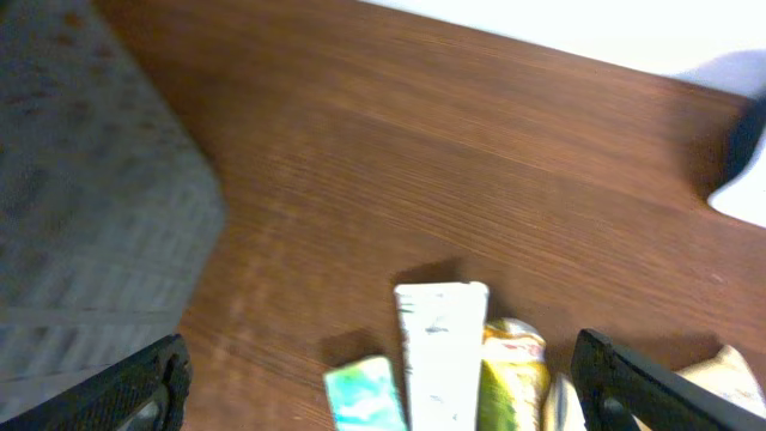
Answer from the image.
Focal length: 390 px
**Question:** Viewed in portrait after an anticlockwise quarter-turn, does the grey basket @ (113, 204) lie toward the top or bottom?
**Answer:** bottom

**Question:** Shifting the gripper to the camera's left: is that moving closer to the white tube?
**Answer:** no

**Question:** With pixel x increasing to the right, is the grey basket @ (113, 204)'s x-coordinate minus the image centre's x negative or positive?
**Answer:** negative

